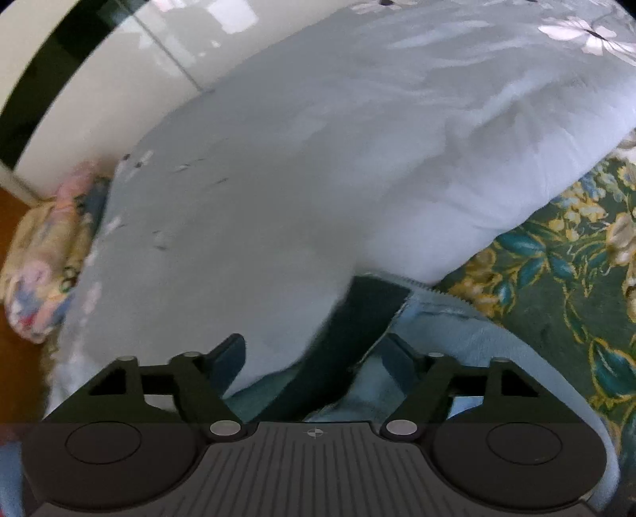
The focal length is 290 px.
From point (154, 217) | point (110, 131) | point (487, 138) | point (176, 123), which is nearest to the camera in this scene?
point (487, 138)

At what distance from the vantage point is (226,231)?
11.73 inches

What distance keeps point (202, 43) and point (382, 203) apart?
1300mm

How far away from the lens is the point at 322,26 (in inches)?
25.93

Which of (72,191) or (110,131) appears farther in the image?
(110,131)

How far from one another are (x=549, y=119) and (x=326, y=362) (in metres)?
0.29

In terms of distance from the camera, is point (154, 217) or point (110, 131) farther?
point (110, 131)

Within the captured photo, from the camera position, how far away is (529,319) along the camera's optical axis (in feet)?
0.58

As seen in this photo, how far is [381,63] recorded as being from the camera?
1.133 ft

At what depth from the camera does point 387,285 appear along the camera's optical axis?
202mm

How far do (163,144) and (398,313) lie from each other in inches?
31.94

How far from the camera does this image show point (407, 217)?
0.21 meters

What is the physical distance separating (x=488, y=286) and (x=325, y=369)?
0.462 feet

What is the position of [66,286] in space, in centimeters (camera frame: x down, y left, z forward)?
(4.4, 72.2, 64.0)

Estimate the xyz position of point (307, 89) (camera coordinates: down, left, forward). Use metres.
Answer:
(-0.280, 0.010, 0.398)

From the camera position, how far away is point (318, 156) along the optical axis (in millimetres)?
288

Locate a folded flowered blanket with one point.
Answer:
(44, 255)

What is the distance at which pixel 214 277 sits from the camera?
0.909 ft
